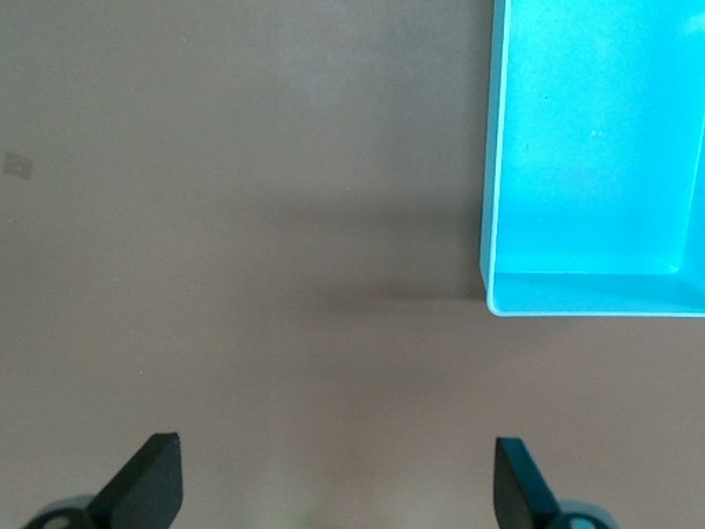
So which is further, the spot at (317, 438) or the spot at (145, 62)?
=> The spot at (317, 438) is the farther one.
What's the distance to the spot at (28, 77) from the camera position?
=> Looks like 550 millimeters.
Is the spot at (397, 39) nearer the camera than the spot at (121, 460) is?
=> Yes.
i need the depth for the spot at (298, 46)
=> Maybe 524 millimeters.
